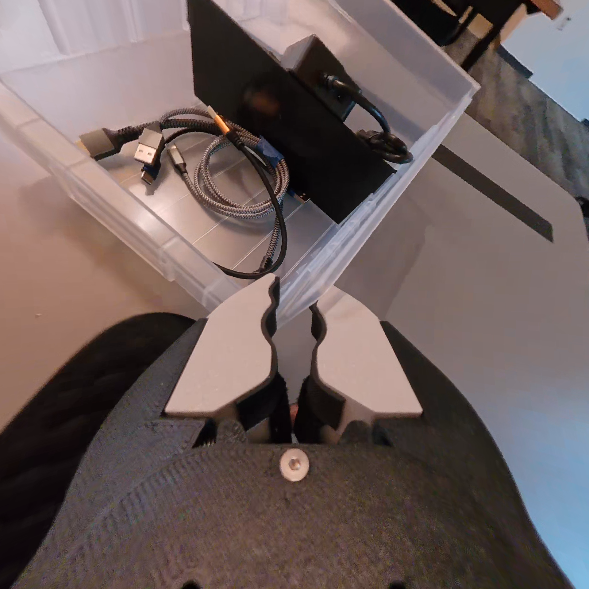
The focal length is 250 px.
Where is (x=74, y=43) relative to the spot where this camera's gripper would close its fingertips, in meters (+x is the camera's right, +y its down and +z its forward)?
(-0.178, -0.195, 0.056)

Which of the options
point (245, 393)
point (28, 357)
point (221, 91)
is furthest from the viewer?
point (221, 91)

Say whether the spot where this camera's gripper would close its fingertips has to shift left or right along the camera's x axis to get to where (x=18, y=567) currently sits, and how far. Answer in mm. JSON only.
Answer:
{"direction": "left", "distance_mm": 109}

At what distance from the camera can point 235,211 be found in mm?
196

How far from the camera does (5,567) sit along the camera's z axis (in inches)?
3.79

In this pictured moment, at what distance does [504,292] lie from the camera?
0.988 feet

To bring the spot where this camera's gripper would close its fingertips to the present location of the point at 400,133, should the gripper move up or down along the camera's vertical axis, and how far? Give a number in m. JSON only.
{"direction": "up", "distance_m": 0.193}

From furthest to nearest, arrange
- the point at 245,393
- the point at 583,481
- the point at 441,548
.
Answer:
the point at 583,481
the point at 245,393
the point at 441,548

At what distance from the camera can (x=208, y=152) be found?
0.657 ft

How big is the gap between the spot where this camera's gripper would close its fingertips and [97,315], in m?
0.123

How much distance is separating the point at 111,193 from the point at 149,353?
88mm

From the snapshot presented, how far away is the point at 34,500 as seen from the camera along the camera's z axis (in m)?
0.105

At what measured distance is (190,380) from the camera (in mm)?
71

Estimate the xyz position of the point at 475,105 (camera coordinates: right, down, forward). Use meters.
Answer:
(1.664, -1.732, 2.270)

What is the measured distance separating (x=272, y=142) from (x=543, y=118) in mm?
4239

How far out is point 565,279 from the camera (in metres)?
0.362

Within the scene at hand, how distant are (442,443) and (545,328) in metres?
0.369

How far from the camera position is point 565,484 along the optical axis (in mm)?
231

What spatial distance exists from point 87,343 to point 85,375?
18 mm

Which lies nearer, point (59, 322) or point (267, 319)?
point (267, 319)

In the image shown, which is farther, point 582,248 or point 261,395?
point 582,248

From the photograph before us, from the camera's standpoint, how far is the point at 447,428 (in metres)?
0.060

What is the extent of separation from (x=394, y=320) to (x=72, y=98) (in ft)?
1.062

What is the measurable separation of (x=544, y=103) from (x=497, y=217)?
436.1cm

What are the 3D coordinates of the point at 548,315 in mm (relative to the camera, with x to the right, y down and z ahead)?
(325, 27, 316)

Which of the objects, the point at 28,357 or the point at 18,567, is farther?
the point at 28,357

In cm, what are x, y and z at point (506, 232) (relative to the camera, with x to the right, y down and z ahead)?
(30.1, -8.8, 35.1)
